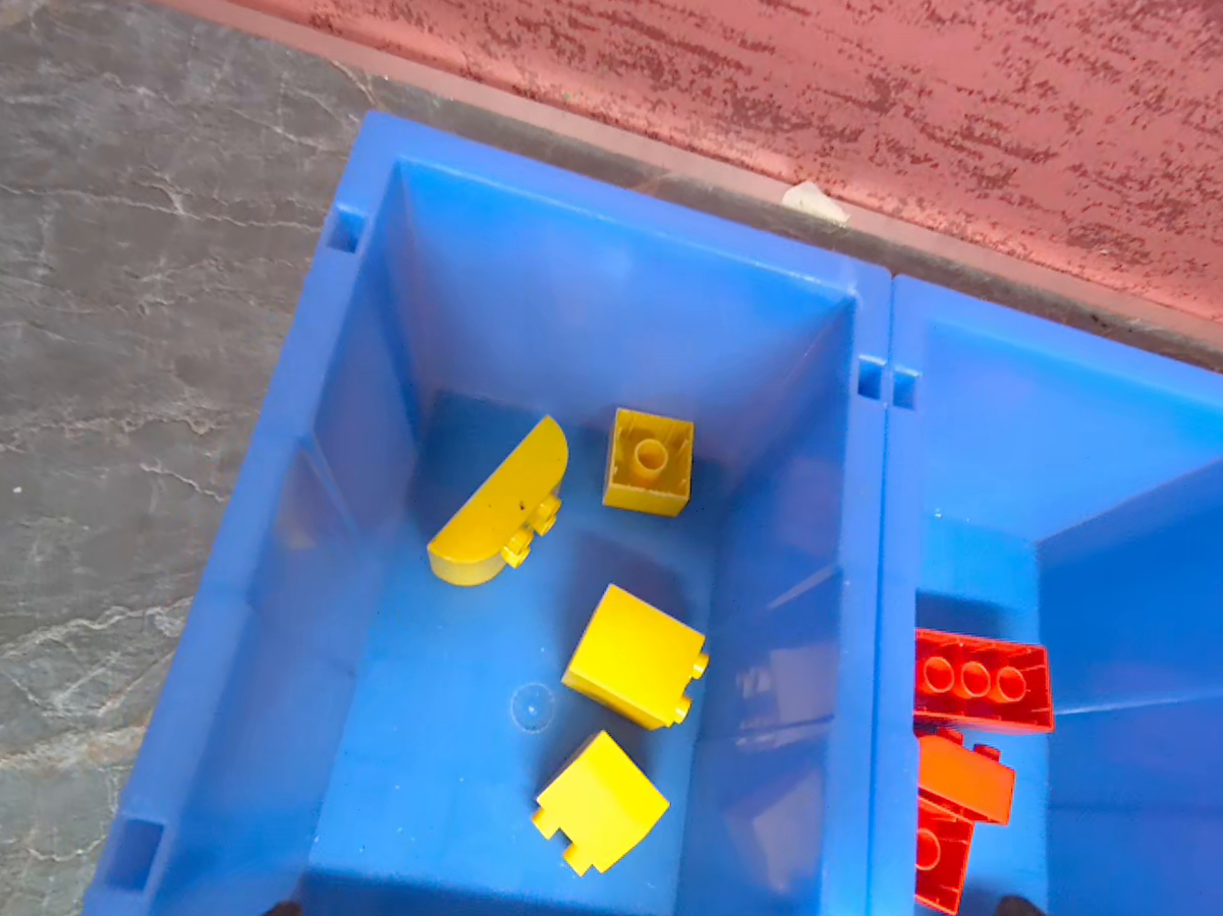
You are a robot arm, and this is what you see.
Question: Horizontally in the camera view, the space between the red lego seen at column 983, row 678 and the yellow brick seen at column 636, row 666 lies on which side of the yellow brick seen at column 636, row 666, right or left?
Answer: right

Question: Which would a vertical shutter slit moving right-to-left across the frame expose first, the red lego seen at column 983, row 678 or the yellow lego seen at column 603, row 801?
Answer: the red lego

